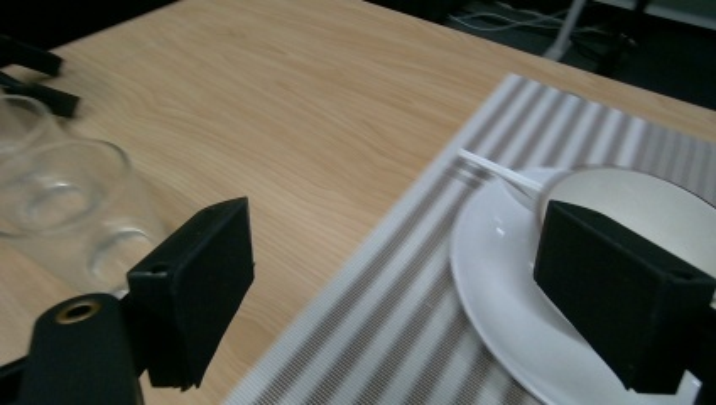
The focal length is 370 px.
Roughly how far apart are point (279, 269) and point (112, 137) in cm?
22.9

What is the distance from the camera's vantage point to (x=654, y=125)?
38.4cm

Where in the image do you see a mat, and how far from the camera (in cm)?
(397, 304), 24.8 cm

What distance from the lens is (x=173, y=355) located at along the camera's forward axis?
67 millimetres

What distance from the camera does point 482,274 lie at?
254mm

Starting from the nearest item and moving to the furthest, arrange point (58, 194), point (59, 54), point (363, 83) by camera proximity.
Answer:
point (58, 194), point (363, 83), point (59, 54)

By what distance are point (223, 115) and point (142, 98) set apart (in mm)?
99

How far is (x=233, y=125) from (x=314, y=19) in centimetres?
25.3

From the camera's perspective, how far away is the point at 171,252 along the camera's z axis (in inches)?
2.71

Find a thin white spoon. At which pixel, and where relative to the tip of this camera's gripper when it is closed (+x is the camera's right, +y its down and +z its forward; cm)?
[497, 169], offset (10.6, -3.3, 18.9)

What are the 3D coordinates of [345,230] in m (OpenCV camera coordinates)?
(-0.009, 0.022, 0.287)

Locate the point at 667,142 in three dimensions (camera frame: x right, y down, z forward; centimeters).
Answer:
(31.1, -6.0, 36.5)

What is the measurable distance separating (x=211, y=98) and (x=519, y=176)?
31.7 cm

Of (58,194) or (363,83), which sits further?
(363,83)

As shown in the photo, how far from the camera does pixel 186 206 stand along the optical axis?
298 mm

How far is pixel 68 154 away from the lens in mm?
226

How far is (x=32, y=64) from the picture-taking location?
389mm

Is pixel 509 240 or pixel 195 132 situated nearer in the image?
pixel 509 240

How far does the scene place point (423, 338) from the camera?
0.766 feet
